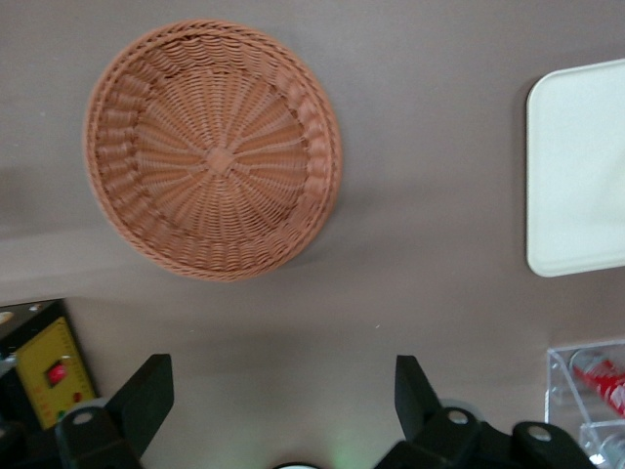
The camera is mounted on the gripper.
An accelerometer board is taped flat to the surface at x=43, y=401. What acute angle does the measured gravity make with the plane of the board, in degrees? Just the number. 0
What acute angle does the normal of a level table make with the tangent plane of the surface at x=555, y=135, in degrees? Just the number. 90
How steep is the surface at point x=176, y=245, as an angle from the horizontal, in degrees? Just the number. 60
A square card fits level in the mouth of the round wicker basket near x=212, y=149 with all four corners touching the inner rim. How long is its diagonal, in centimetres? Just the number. 27.6
